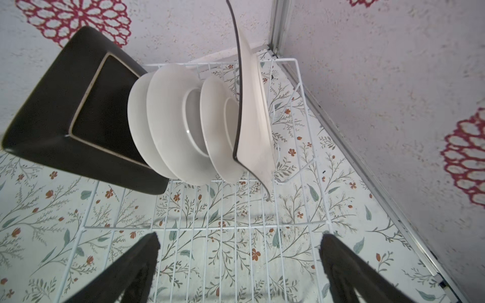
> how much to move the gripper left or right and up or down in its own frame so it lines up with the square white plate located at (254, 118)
Right 0.6 inches, then up 1.4 inches.
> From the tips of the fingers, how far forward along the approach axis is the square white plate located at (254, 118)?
3.9 inches.
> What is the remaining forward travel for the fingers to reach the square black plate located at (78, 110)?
5.5 inches.
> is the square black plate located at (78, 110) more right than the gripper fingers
No.
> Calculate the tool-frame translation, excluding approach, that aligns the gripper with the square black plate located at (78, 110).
Left 7.5 inches, then up 1.3 inches.
